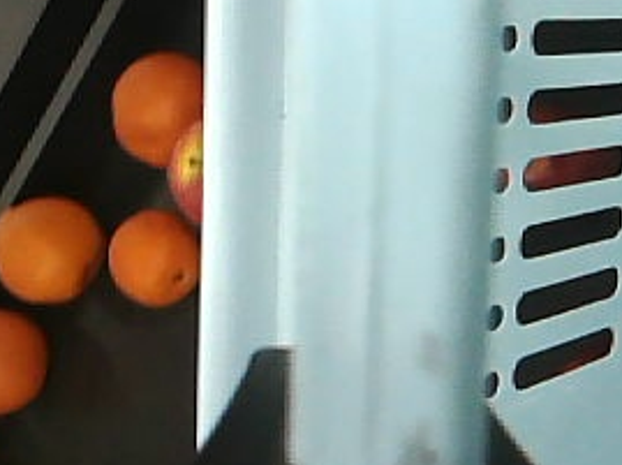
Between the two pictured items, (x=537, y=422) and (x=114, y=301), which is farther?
(x=114, y=301)

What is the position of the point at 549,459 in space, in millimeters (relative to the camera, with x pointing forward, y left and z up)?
(296, -61, -57)

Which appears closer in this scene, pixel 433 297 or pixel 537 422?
pixel 433 297

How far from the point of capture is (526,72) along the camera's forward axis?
0.272m

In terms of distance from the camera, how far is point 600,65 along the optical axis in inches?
11.21

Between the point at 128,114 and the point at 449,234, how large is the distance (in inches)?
33.64

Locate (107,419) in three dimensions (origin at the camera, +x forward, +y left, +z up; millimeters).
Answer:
(996, 171, -157)

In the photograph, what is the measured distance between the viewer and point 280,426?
98 millimetres

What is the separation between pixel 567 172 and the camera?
0.287 m

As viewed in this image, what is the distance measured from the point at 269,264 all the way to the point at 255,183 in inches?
0.64

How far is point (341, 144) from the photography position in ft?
0.250

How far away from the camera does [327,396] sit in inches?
3.38

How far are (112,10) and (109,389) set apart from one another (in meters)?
0.325

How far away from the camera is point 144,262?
0.903 m

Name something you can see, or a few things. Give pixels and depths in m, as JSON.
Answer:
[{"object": "handle", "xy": [403, 93], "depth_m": 0.074}]

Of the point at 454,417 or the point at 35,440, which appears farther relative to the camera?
the point at 35,440

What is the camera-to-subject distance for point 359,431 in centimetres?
8.6

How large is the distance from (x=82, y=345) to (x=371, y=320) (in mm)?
988
